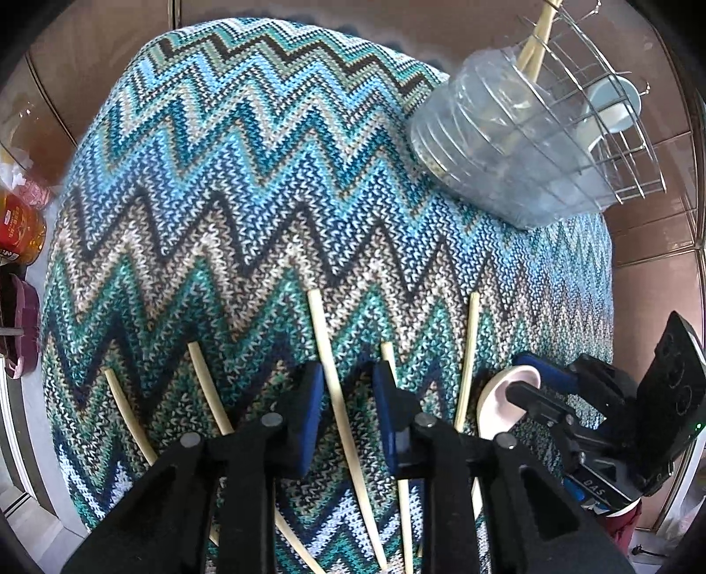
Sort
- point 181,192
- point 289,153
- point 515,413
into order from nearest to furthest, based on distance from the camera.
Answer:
point 181,192 → point 289,153 → point 515,413

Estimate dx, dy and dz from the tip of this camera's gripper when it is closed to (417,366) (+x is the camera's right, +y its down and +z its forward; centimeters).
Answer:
(3.6, 0.2, 0.8)

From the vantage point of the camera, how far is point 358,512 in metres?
0.117

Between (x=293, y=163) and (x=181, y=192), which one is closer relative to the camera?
(x=181, y=192)

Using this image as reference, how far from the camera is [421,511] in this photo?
0.425 ft

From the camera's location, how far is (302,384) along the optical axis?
0.101 m

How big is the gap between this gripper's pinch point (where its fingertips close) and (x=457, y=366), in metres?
0.066

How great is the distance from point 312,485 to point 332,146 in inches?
7.08

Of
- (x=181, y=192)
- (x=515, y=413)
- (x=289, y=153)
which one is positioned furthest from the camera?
(x=515, y=413)

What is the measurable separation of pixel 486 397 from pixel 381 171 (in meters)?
0.147

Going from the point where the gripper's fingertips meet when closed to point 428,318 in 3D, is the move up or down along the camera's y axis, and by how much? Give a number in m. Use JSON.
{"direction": "up", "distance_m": 0.023}

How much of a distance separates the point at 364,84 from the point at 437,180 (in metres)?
0.090

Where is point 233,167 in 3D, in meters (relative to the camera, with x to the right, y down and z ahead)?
(-0.057, -0.064, 0.114)

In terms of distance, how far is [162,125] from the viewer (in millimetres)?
97

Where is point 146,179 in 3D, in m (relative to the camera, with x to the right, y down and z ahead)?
(-0.099, -0.057, 0.095)

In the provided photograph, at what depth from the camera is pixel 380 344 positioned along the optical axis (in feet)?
0.433

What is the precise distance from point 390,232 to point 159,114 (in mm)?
150

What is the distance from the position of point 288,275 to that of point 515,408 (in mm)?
165

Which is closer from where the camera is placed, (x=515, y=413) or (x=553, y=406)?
(x=553, y=406)

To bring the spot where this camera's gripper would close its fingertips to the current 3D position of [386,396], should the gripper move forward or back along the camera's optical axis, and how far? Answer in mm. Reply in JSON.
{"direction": "back", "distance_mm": 38}

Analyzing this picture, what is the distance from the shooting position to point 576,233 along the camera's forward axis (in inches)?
8.73

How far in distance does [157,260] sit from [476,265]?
0.588ft

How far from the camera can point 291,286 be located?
120 millimetres

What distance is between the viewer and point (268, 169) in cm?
12.1

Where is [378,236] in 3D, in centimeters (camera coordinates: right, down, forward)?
(1.5, -3.2, 13.8)

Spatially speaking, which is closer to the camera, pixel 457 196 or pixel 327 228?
pixel 327 228

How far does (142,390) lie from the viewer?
0.297 ft
